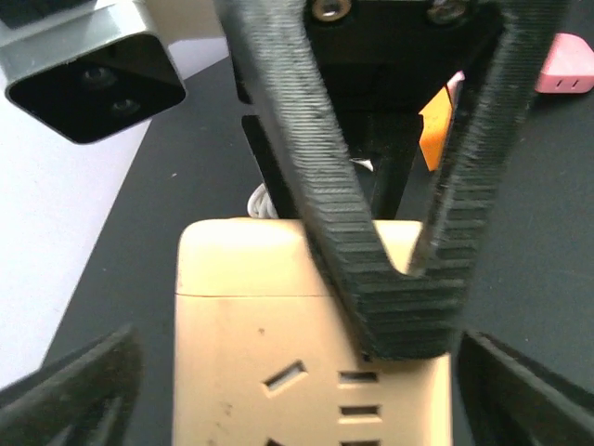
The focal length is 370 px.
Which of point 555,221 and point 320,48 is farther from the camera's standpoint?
point 555,221

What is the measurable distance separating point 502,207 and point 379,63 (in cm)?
24.0

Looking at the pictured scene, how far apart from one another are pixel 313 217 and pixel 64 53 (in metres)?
0.076

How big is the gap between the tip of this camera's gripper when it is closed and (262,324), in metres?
0.034

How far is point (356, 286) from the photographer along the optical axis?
0.062m

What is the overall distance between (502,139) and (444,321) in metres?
0.037

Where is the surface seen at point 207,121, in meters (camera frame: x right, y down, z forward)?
(-0.153, -0.176, 0.616)

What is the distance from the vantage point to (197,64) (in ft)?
2.640

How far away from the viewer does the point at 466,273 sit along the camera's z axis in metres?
0.064

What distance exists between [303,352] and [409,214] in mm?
276

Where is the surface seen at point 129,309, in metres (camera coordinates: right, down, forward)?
(-0.209, 0.104, 0.448)

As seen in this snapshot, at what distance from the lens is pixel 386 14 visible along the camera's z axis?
76 millimetres

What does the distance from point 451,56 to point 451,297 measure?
0.059 meters

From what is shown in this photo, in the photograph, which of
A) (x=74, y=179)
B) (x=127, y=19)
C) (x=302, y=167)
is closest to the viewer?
(x=302, y=167)

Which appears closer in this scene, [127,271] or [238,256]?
[238,256]

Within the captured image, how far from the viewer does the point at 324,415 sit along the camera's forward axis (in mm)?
66

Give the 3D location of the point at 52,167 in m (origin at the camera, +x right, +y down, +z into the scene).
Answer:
(-0.399, -0.094, 0.585)

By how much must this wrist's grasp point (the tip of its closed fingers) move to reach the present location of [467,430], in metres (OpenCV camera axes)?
(0.103, 0.092, 0.124)

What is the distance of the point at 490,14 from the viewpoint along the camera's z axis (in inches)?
2.93

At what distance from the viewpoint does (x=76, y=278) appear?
580mm

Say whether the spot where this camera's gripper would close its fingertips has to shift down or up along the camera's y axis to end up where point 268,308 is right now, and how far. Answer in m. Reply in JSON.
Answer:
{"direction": "up", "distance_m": 0.018}

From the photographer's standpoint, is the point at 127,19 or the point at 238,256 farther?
the point at 127,19

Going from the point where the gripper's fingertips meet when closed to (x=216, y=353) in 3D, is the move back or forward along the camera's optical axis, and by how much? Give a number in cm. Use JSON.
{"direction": "back", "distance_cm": 2.9}

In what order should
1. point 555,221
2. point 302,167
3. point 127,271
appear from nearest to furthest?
point 302,167 < point 555,221 < point 127,271

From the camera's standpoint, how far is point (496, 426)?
80 millimetres

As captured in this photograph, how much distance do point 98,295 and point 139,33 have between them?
0.492 meters

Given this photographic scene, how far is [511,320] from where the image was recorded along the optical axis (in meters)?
0.239
